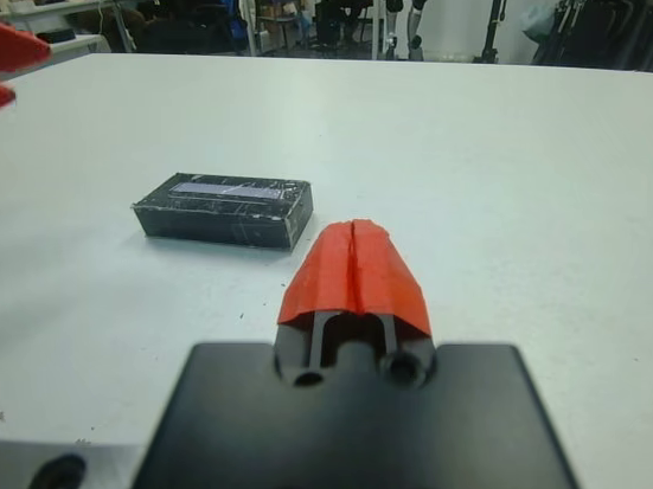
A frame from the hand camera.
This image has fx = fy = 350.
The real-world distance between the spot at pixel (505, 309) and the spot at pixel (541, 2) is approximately 3.48 meters.
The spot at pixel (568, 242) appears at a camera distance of 0.23 meters.
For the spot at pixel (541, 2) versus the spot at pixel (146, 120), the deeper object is the spot at pixel (541, 2).
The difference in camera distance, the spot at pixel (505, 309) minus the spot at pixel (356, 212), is -0.08 meters.
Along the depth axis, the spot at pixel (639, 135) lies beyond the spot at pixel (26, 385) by 0.18 meters.
